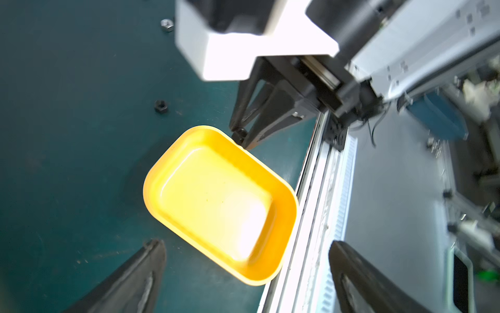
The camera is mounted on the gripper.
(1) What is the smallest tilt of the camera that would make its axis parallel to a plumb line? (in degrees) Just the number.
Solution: 28
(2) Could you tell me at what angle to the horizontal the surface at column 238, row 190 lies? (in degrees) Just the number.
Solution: 1
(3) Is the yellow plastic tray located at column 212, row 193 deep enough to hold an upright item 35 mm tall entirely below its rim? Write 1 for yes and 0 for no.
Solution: 1
